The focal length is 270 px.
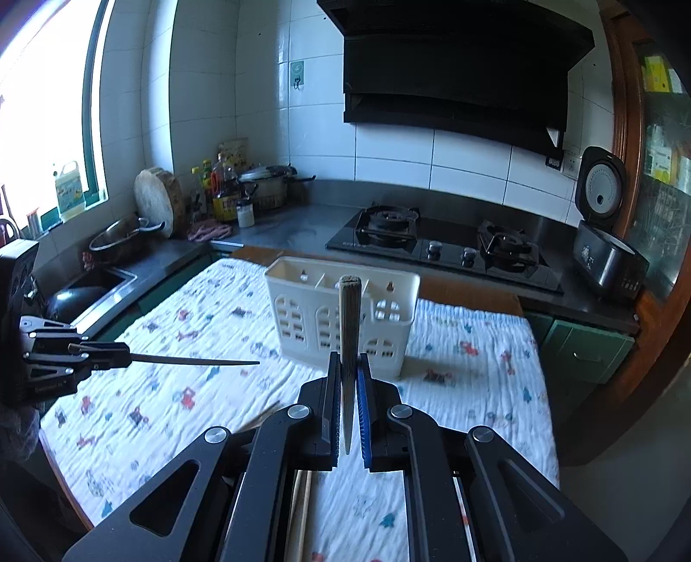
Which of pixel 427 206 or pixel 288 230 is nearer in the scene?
pixel 288 230

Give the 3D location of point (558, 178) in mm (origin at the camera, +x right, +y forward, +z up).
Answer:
(893, 762, 485)

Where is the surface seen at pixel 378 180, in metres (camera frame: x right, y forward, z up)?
(0.148, 1.078, 0.494)

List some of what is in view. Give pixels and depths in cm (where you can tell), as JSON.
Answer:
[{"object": "lighter chopstick", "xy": [348, 320]}, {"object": "rice cooker", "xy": [605, 255]}, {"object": "gas hob", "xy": [445, 246], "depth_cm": 81.0}, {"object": "sink", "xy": [95, 280]}]

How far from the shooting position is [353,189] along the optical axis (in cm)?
111.0

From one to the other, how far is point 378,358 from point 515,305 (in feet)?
1.313

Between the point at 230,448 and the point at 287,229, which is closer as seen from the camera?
the point at 230,448

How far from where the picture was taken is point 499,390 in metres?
0.337

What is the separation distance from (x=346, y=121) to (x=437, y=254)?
65.8 cm

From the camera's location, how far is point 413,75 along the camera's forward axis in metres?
0.705

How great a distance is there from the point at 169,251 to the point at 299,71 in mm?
956

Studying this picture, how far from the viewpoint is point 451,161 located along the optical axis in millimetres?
925

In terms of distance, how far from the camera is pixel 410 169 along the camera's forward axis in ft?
3.295

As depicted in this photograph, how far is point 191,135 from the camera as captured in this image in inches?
34.58

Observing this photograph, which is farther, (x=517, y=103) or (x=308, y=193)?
(x=308, y=193)

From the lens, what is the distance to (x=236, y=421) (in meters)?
0.301

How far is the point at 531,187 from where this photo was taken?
0.840m

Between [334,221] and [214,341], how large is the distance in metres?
0.686
